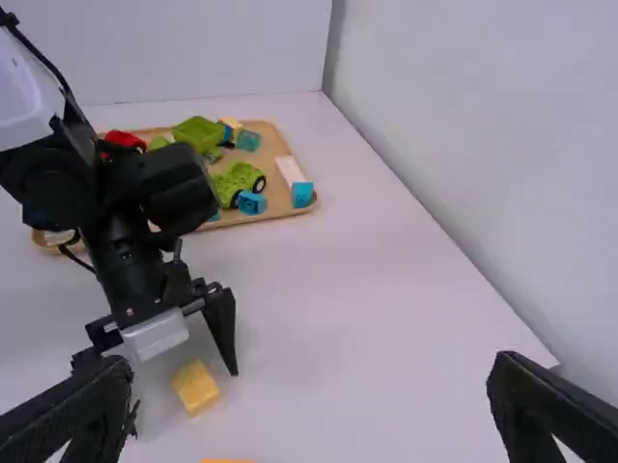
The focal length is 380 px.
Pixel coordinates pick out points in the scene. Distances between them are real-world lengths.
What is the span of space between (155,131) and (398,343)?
534mm

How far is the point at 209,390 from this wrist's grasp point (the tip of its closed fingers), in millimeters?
286

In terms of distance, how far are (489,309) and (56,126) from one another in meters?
0.485

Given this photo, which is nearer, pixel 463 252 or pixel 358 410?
pixel 358 410

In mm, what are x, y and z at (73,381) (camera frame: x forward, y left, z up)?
(76, 48, -29)

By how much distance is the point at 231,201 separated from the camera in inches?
20.90

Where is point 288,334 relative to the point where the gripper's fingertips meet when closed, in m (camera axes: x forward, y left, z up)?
(0.323, 0.025, -0.073)

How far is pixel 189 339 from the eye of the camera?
399 millimetres

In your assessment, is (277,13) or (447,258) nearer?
(447,258)

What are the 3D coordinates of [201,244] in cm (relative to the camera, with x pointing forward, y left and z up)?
(49.6, 14.3, -1.1)

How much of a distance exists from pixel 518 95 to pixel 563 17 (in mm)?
85

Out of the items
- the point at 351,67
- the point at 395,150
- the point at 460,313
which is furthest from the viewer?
the point at 351,67

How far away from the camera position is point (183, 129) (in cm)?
60.6

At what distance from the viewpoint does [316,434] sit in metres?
0.346

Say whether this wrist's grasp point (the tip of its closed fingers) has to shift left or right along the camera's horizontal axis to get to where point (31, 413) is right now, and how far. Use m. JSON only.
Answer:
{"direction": "left", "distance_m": 0.048}

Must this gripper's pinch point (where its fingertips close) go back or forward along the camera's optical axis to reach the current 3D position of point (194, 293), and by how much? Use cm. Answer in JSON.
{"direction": "forward", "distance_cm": 23.5}

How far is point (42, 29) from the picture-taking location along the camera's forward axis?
618 mm

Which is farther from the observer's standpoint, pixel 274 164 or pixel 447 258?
pixel 274 164

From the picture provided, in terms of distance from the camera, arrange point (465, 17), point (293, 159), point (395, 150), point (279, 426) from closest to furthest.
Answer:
point (279, 426) → point (465, 17) → point (293, 159) → point (395, 150)

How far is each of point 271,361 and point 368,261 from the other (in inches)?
7.58

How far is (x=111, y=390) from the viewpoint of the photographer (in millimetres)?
86

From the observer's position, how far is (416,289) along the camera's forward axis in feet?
1.592

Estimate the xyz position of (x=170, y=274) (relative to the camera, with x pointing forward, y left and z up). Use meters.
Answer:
(0.323, 0.119, -0.033)

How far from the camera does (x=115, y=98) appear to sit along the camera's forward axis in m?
0.729

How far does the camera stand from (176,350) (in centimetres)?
38.9

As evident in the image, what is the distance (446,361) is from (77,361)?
0.359m

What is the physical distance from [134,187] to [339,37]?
2.216 feet
